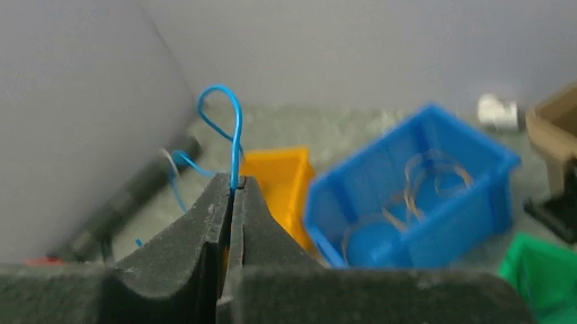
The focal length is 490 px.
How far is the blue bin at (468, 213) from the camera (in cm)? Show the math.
Physical size ≈ 17.5 cm
Edge pixels: (378, 139), (454, 259)
Size in pixels = √((454 − 378)² + (259 − 139)²) = 142 px
Depth = focal length × physical size / size in pixels = 490 × 17.5 / 142 = 60.4 cm
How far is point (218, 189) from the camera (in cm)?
12.7
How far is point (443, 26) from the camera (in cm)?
70.1
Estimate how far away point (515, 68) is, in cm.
69.0
